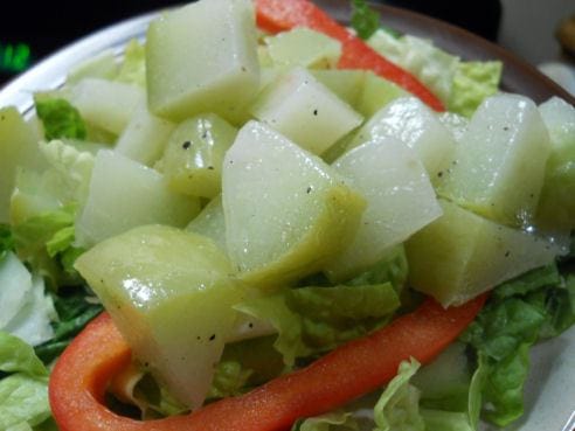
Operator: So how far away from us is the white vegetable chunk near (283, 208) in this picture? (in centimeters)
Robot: Depth: 18.3 cm.
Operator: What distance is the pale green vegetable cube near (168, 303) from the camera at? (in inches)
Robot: Estimated at 7.0 in.
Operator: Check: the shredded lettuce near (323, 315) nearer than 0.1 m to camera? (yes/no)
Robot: No.
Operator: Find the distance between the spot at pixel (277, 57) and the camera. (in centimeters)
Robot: Depth: 22.3 cm.
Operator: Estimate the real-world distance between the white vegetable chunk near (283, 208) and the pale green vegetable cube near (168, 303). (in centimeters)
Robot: Just about 2.3 cm.
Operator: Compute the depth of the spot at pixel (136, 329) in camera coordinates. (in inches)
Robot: Roughly 7.1 in from the viewpoint.
